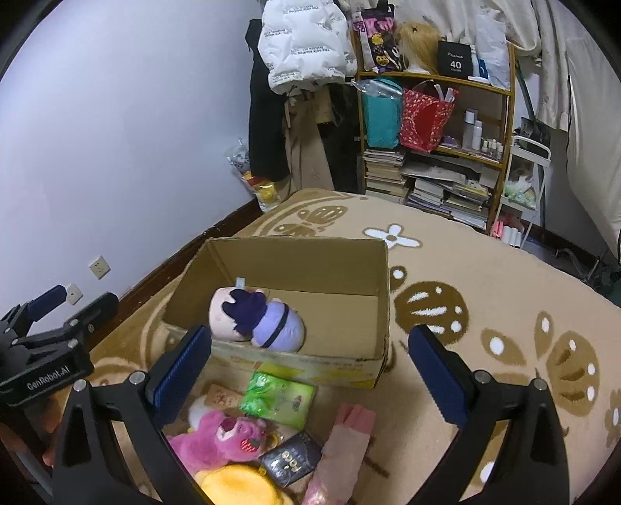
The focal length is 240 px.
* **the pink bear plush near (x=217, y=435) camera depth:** 17.6 cm.
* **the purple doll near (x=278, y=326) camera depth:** 26.7 cm.
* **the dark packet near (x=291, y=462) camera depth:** 17.9 cm.
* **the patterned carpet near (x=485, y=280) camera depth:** 33.0 cm.
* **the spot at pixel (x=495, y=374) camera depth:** 21.7 cm.
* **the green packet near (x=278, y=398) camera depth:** 22.9 cm.
